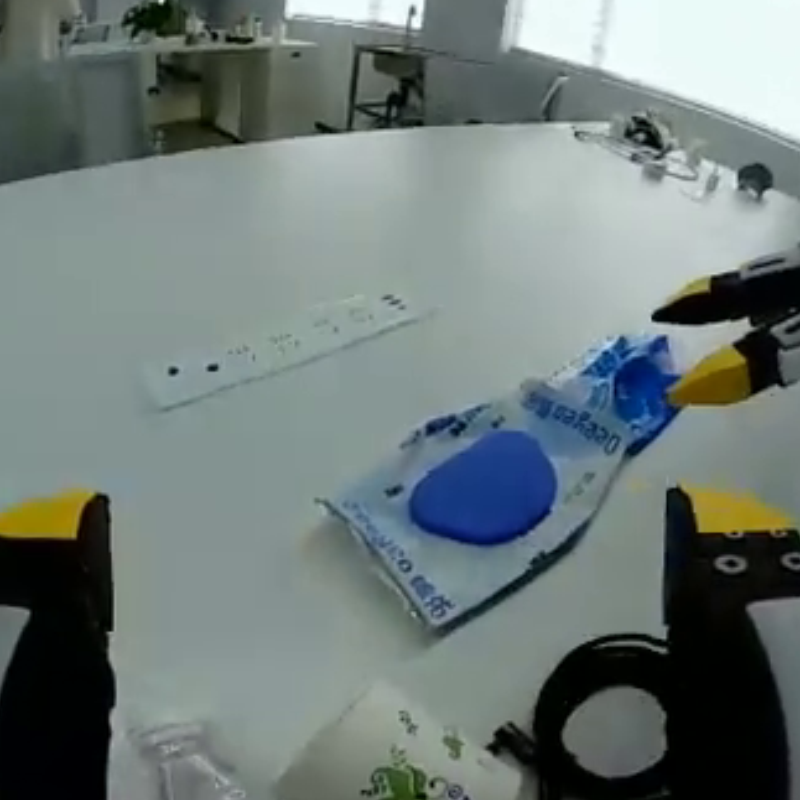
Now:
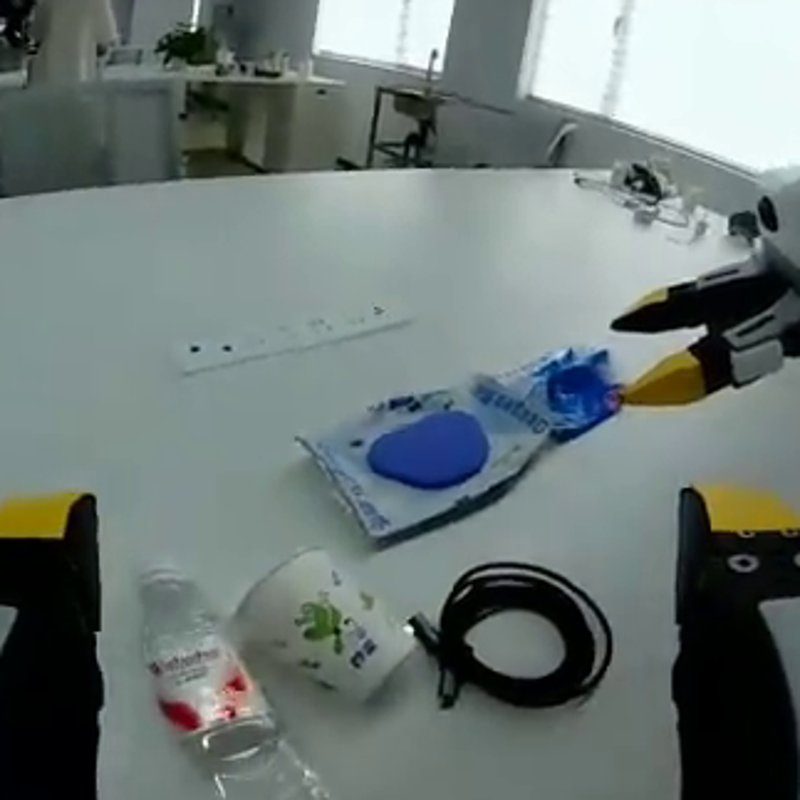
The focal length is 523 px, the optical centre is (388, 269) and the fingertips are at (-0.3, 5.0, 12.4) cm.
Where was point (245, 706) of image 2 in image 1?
out of view
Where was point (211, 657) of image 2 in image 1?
out of view
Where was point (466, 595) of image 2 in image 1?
[559, 685]
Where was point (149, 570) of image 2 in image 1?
[155, 724]
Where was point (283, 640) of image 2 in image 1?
out of view
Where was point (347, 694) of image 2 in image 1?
out of view
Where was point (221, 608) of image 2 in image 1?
[262, 763]
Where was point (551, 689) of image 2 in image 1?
[656, 781]
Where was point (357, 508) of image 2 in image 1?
[409, 590]
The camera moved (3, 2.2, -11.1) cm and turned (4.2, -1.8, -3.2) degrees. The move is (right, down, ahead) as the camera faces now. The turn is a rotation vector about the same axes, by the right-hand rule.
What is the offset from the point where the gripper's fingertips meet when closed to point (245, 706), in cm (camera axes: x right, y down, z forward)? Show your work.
Match in image 1: out of view, so can't triangulate
Depth by eye ≈ 16.6 cm
Right of the camera ≈ -6.4 cm
Down from the camera ≈ 19.6 cm
From the fingertips = (right, down, depth) − fingertips = (-6.4, 19.6, 16.6) − (-0.3, 5.0, 12.4) = (-6.1, 14.6, 4.2) cm
Would closing now pinch that exact spot? no
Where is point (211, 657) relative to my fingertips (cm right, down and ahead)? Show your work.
Match in image 1: out of view, so can't triangulate
Depth by eye ≈ 18.6 cm
Right of the camera ≈ -8.4 cm
Down from the camera ≈ 18.3 cm
From the fingertips = (right, down, depth) − fingertips = (-8.4, 18.3, 18.6) − (-0.3, 5.0, 12.4) = (-8.1, 13.3, 6.2) cm
Would closing now pinch that exact spot? no
